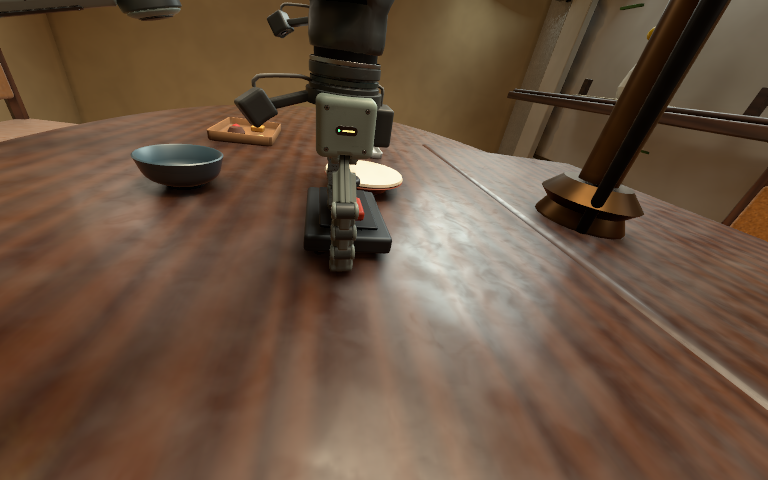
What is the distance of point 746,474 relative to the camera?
192 millimetres

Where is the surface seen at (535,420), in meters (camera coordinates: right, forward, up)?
(0.106, 0.199, -0.126)

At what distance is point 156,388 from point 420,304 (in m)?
0.21

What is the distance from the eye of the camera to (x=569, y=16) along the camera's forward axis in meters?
2.86

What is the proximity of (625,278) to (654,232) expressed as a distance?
12.39 inches

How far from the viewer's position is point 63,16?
97.49 inches

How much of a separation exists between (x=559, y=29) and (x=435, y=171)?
3.52 metres

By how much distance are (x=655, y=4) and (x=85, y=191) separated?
3.70 metres

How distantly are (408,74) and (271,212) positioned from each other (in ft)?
11.20

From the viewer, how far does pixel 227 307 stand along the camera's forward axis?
240mm

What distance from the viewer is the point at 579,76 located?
292.6 centimetres

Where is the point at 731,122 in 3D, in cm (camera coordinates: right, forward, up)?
(154.9, 126.5, 52.4)

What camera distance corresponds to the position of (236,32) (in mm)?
2755

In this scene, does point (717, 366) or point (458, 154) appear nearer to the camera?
point (717, 366)

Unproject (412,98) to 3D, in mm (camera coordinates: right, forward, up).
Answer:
(339, 3373, 1681)

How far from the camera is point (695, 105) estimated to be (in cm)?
202.2

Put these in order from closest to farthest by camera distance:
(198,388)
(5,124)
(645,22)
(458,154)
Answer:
(198,388)
(458,154)
(5,124)
(645,22)

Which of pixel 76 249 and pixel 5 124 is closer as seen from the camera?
pixel 76 249

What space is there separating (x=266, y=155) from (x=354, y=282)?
0.46 m

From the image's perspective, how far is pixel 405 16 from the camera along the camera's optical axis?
2952 millimetres

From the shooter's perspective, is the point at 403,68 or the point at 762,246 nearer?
the point at 762,246

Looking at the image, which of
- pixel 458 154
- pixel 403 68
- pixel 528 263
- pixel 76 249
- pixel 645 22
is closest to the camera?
pixel 76 249

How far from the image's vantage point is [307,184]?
0.51 meters
